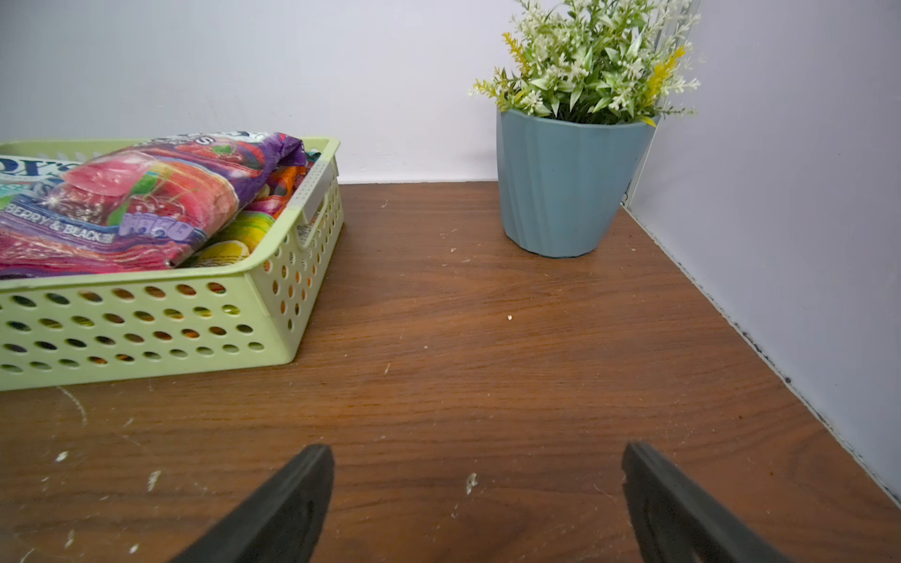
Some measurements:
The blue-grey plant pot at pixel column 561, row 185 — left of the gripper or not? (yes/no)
no
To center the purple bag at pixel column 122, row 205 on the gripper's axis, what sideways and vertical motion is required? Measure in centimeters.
19.2 centimeters left / 4.5 centimeters up
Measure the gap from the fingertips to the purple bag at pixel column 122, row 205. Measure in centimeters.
about 22.7 centimeters
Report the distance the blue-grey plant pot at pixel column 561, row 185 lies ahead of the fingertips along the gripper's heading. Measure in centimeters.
about 20.6 centimeters
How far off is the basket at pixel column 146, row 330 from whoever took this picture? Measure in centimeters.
about 18.1 centimeters
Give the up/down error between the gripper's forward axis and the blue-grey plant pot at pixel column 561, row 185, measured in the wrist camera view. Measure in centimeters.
3.8 centimeters up
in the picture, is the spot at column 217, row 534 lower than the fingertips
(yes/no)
yes
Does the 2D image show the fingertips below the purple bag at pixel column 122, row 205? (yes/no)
yes
